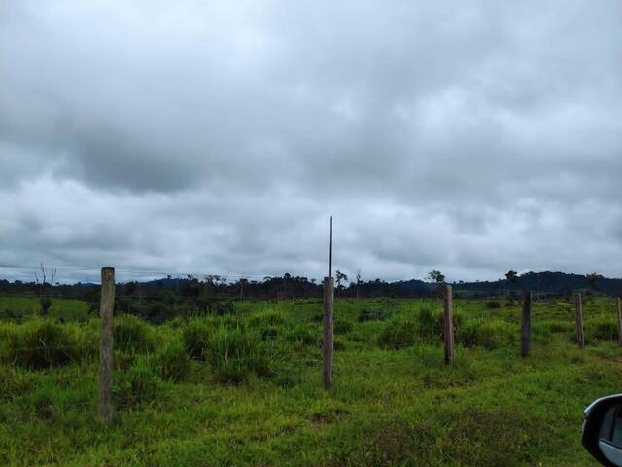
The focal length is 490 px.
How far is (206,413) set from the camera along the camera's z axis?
22.7ft

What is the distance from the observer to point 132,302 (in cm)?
1075

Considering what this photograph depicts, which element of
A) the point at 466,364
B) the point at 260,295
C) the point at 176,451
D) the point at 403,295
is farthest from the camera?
the point at 403,295

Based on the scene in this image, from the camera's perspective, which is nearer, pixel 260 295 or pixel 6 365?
pixel 6 365

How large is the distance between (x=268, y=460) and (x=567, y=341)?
15.9 meters

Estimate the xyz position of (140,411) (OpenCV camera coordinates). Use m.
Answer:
(-2.42, 2.51, 6.95)

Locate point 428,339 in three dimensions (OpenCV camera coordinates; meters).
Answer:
(3.42, 3.08, 14.31)

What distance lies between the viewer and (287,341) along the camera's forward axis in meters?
12.3

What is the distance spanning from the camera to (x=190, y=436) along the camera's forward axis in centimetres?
612

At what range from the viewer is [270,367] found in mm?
9469

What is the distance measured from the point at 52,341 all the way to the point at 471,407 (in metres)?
7.49

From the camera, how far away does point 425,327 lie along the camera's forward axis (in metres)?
15.0

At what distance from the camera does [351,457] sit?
17.4 feet

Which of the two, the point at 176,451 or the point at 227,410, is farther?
the point at 227,410

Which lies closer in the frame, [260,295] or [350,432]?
[350,432]

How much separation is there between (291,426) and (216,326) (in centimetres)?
471

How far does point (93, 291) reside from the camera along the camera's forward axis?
35.2 feet

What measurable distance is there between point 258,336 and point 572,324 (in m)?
18.1

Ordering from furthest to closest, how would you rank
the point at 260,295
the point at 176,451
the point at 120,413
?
the point at 260,295 > the point at 120,413 > the point at 176,451

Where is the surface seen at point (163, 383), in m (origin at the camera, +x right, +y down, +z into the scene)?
(-2.39, 2.43, 7.95)

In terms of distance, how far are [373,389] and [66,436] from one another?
4.87m

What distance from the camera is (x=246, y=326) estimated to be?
11.1 m

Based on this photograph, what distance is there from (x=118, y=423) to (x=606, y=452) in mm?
5873
